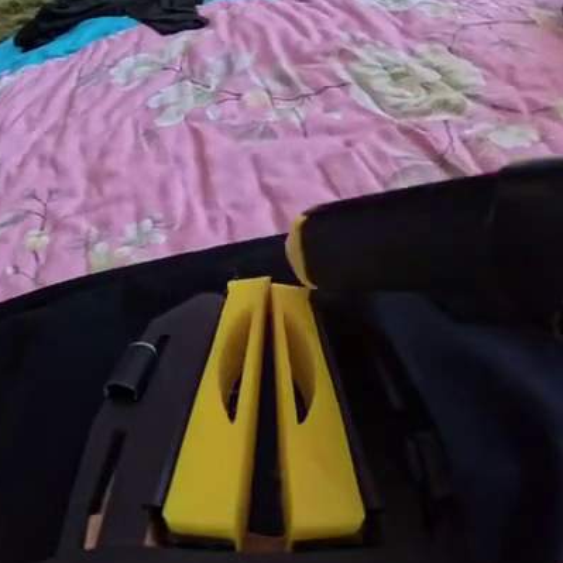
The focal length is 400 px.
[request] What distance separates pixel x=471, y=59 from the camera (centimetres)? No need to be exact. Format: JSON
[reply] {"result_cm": 56}
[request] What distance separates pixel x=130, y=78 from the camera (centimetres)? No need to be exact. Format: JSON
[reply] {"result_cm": 63}
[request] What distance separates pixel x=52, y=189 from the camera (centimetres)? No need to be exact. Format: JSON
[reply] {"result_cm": 48}
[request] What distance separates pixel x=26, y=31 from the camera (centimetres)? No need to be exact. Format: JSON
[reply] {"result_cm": 92}
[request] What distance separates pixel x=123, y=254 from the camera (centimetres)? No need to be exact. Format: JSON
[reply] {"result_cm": 39}
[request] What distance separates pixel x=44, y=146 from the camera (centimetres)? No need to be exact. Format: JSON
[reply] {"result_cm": 55}
